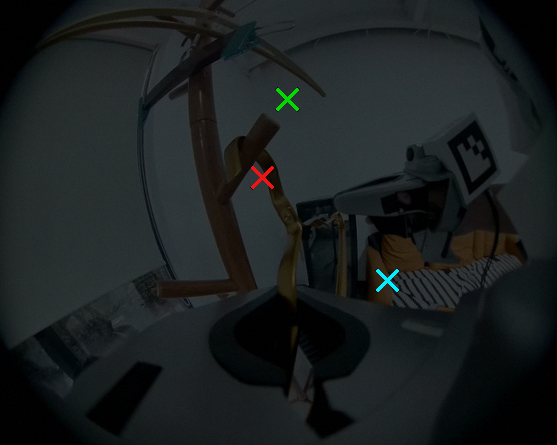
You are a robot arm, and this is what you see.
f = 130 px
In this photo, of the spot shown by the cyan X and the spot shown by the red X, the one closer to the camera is the spot shown by the cyan X.
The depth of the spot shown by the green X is 1.068m.
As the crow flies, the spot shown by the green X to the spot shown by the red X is 0.894m.
